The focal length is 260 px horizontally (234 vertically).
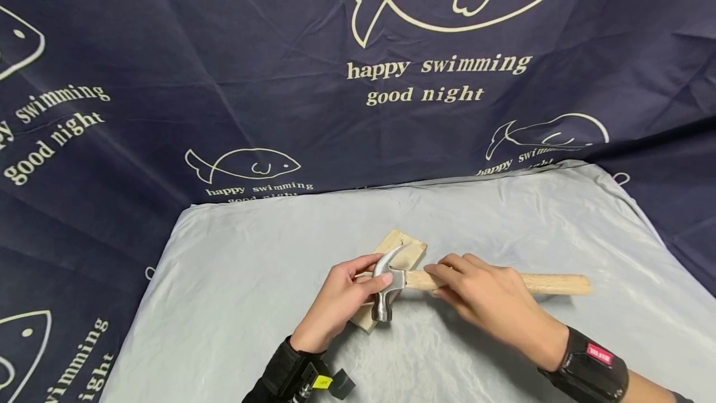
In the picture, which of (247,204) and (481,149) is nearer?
(481,149)

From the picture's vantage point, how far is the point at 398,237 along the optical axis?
52.4 cm

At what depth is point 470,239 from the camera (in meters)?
0.55

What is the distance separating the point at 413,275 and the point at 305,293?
0.22 meters

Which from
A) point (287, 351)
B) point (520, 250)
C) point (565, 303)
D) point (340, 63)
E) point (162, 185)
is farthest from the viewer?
point (162, 185)

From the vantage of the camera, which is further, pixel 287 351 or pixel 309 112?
pixel 309 112

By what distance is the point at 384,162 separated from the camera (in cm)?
53.1

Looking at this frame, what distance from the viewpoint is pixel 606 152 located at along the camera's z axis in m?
0.59

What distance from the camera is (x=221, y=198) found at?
65.2 centimetres

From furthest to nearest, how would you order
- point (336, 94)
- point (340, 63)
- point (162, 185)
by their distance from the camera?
point (162, 185)
point (336, 94)
point (340, 63)

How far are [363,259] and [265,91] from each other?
316mm

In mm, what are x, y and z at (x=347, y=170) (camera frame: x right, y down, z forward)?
(-32, -74, 565)

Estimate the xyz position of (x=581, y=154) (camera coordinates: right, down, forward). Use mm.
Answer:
(518, -123, 614)

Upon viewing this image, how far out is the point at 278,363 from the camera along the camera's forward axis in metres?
0.30

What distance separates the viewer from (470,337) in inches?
16.77

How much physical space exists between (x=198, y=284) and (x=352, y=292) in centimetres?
37.6

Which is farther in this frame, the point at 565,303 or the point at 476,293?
the point at 565,303

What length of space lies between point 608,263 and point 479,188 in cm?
28.2

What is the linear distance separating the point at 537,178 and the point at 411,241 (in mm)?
390

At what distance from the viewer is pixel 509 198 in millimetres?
610

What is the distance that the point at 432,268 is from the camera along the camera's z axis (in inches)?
14.80

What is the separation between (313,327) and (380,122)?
1.206 feet

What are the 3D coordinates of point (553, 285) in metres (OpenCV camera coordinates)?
(0.291, 0.142, 0.396)
